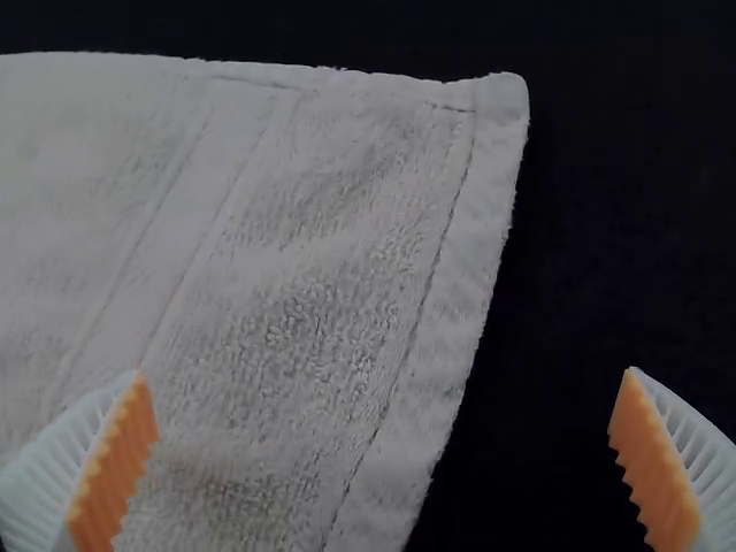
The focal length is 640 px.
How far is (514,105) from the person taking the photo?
15.9 centimetres

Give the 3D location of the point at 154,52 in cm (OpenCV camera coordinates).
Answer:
(-7.8, -8.4, 19.6)

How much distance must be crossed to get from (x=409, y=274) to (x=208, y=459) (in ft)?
0.20

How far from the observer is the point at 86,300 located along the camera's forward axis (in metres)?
0.15

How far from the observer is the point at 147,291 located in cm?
15.0

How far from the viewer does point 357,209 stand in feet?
0.50

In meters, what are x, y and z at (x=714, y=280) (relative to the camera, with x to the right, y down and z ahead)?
(0.082, -0.002, 0.133)

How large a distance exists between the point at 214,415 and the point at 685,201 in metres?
0.12

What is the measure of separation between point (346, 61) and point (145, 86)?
0.07 m

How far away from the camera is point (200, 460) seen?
0.414 ft

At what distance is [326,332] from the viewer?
0.14 metres

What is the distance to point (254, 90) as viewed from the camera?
17.8cm

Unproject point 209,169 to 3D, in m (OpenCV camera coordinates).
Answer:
(-0.046, -0.033, 0.166)

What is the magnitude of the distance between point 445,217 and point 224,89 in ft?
0.27

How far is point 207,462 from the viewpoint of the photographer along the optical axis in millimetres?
126

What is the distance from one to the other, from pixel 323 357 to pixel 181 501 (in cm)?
4.6

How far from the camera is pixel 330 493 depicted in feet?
0.41

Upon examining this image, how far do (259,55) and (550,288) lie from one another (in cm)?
11.6
